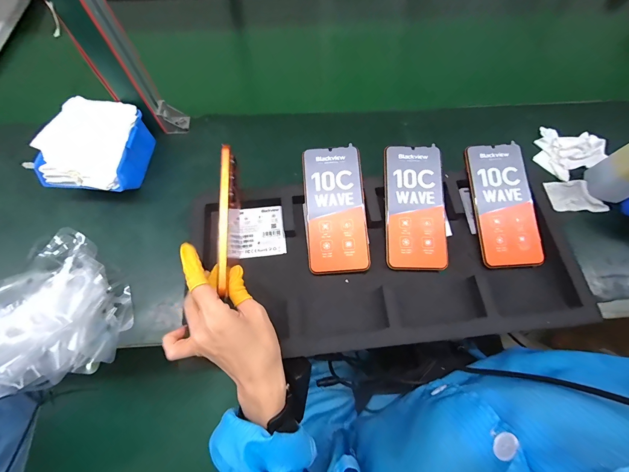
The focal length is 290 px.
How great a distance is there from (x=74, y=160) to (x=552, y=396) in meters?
0.618

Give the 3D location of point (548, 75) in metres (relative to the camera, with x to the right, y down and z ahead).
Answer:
(0.890, -0.611, 1.090)

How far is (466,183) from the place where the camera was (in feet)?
1.309

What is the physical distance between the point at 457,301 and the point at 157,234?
0.430m

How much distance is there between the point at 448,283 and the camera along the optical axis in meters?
0.359

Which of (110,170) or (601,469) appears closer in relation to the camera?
(601,469)

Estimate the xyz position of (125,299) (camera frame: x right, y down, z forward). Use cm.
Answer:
(-26.1, 8.7, 39.5)

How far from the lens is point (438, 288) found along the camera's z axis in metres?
0.357

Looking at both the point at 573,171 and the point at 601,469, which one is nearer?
the point at 601,469

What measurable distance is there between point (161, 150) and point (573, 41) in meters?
1.282

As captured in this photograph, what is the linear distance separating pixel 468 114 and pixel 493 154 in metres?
0.148

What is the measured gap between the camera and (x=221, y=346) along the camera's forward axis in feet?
0.848

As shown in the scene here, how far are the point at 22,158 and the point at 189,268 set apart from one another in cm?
45.5

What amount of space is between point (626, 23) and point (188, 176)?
48.27 inches

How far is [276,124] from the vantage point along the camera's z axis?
508 mm

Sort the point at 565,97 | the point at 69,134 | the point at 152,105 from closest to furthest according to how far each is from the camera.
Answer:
the point at 69,134 < the point at 152,105 < the point at 565,97

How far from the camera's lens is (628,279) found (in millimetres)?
408

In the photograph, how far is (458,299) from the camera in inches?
13.72

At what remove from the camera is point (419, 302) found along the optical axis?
35.0 centimetres

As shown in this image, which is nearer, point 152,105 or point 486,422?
point 486,422

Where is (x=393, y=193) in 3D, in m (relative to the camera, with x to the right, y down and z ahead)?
(0.107, -0.057, 0.386)

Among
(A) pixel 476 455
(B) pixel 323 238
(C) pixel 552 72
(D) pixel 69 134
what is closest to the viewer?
(A) pixel 476 455

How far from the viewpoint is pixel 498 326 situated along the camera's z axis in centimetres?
32.7
